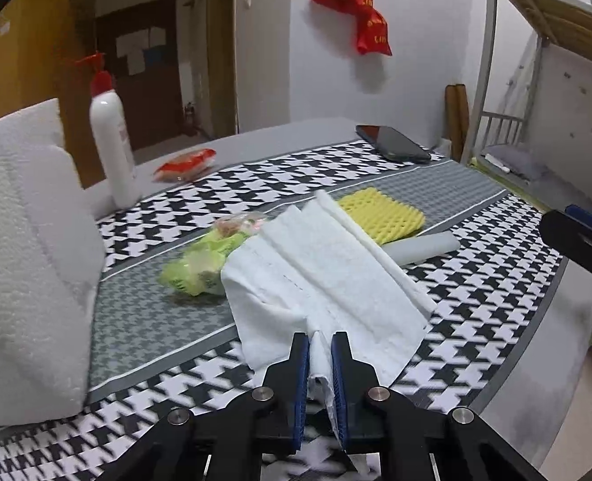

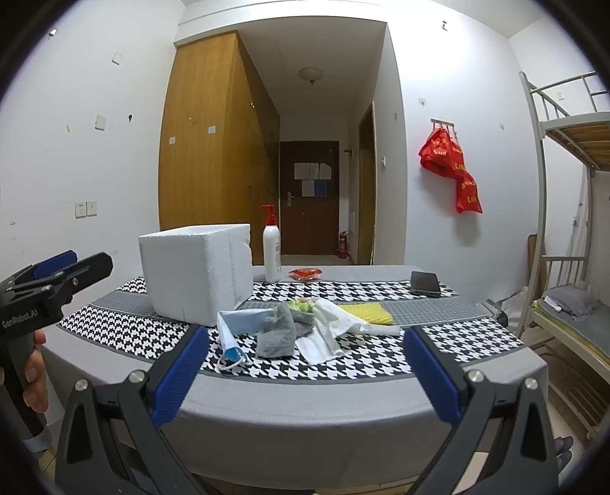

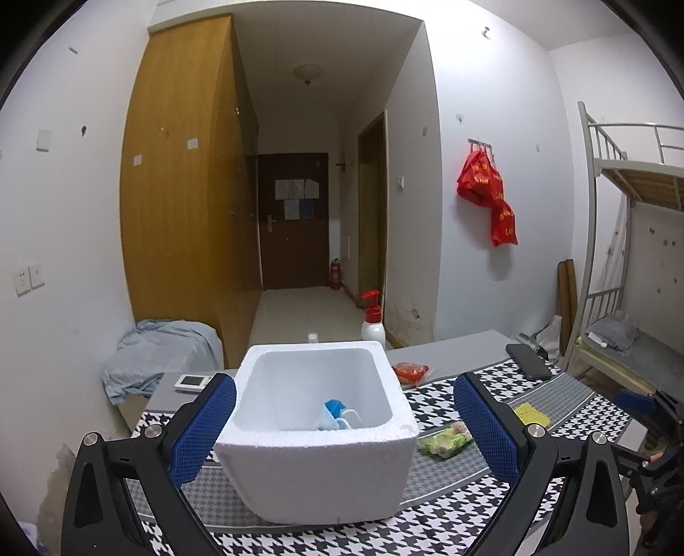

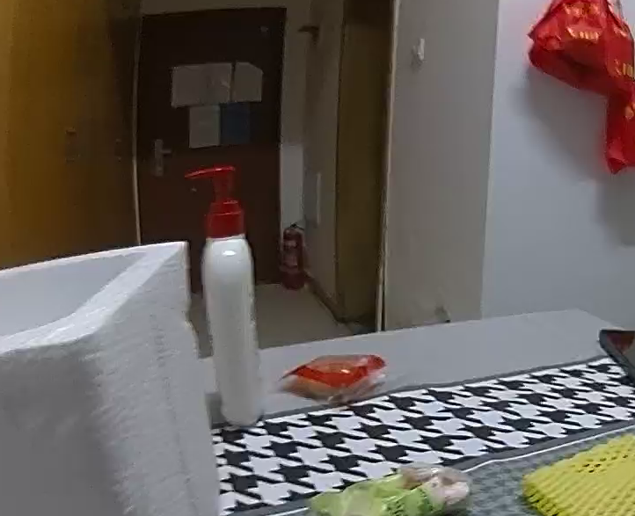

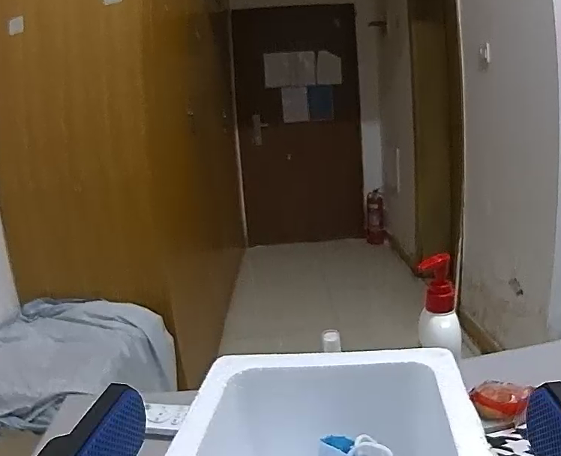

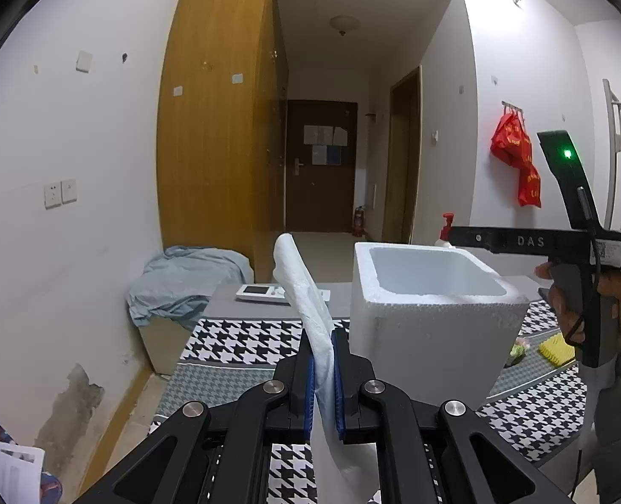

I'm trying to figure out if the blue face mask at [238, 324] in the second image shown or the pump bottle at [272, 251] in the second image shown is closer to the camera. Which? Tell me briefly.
The blue face mask is closer.
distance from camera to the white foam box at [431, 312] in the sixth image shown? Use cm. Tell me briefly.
Approximately 19.6 cm.
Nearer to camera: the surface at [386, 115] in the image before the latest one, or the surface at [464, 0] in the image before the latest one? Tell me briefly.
That would be the surface at [464, 0] in the image before the latest one.
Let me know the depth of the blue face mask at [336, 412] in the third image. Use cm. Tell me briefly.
Depth: 27.8 cm.
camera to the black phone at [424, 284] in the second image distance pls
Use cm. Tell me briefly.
The depth is 53.7 cm.
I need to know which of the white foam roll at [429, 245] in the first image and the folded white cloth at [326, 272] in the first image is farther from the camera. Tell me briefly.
That would be the white foam roll.
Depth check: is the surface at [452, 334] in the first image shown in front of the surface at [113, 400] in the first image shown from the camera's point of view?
No.
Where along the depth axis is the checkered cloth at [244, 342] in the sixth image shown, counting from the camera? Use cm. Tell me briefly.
Around 39.4 cm.
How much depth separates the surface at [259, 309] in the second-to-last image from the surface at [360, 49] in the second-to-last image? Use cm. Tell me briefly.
94.2 cm more distance.
